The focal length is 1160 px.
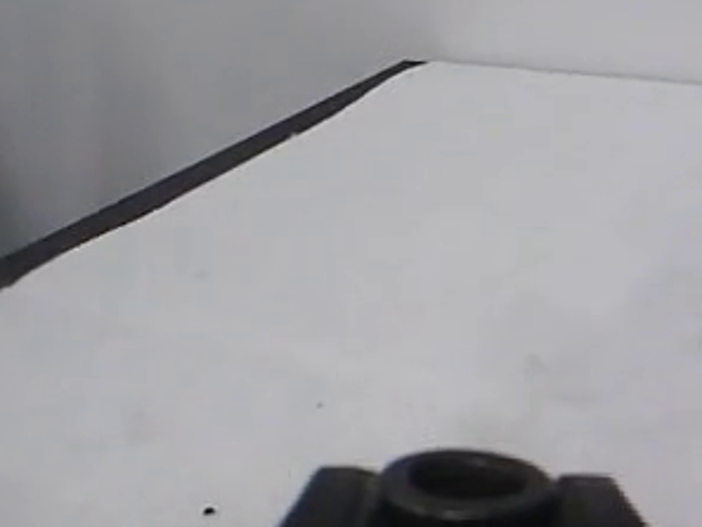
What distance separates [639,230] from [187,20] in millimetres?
570

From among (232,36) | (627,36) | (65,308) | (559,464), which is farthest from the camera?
(232,36)

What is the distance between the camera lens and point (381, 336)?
503 millimetres

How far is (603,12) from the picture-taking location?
2.537 feet

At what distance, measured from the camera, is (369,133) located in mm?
744

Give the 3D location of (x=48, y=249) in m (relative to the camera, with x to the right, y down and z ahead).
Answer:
(-0.164, -0.008, 0.654)

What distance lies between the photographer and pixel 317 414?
0.456 m

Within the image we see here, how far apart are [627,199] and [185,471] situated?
0.276 meters

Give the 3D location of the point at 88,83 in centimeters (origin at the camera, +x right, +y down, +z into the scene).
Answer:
(-24.9, -17.2, 113.8)

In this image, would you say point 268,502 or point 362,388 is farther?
point 362,388

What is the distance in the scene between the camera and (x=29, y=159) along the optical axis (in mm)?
1260

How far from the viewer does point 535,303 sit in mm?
506

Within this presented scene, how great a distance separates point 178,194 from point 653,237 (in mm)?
292

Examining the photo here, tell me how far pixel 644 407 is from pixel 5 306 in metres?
0.325

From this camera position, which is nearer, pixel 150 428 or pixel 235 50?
pixel 150 428

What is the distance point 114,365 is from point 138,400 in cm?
3.6

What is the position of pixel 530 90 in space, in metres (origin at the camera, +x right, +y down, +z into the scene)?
(0.120, -0.116, 0.774)

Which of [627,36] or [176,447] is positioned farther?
[627,36]

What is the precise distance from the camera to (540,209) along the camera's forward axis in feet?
1.961

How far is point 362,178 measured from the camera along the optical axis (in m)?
0.674

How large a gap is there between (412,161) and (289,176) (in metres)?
0.074

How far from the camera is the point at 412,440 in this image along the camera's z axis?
0.429m

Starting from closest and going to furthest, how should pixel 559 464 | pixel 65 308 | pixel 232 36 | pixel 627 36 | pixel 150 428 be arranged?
pixel 559 464 → pixel 150 428 → pixel 65 308 → pixel 627 36 → pixel 232 36
